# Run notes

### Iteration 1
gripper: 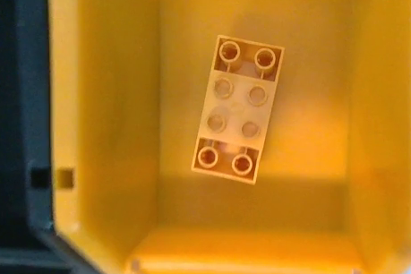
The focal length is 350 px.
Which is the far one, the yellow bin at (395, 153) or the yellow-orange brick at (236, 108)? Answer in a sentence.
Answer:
The yellow-orange brick is the farther one.

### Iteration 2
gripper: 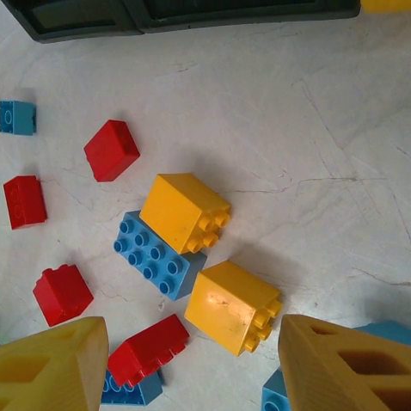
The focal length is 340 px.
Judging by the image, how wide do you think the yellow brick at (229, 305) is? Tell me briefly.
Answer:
About 5.1 centimetres.

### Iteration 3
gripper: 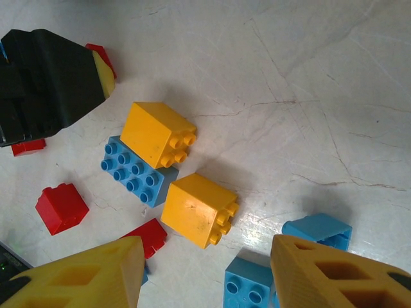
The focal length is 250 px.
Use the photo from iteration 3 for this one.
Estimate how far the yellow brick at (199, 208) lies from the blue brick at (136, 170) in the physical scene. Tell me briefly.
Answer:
About 6.8 centimetres apart.
